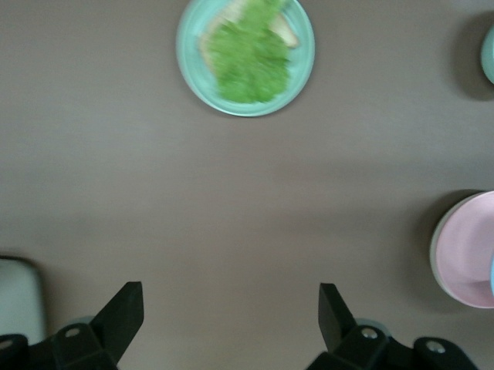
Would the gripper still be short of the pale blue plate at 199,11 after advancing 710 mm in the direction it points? no
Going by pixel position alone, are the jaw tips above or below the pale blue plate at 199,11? below
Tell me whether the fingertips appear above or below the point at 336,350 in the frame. above
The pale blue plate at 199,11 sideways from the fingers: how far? 2.6 in to the left
